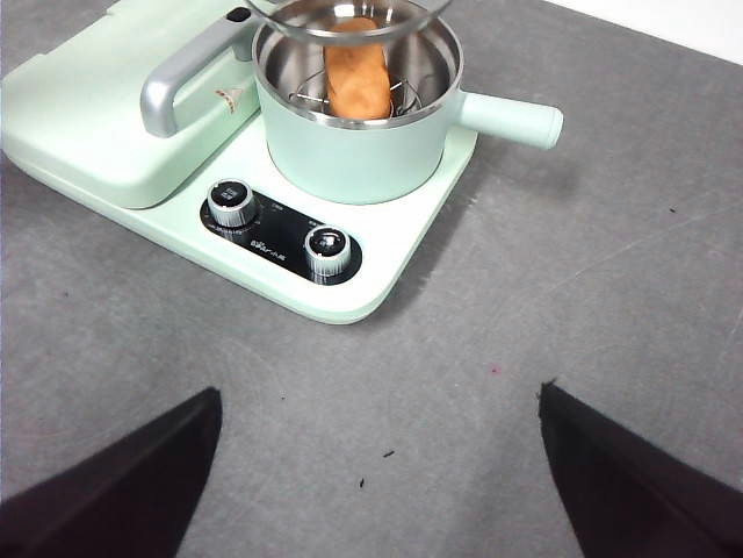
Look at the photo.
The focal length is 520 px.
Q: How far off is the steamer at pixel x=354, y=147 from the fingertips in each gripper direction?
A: About 1.9 cm to the left, 2.4 cm up and 27.2 cm forward.
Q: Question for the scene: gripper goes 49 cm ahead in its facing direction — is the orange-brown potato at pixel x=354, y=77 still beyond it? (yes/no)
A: No.
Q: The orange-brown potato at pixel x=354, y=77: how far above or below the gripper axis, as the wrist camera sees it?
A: Shift 6.9 cm up to line up.
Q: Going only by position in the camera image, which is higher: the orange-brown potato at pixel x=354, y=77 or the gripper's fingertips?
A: In the camera image, the orange-brown potato at pixel x=354, y=77 appears higher than the gripper's fingertips.
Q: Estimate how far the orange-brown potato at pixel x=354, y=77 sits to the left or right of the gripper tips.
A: Maybe 1.9 cm to the left.
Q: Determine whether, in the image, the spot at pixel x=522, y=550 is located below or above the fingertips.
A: The spot at pixel x=522, y=550 appears below the fingertips in the image.
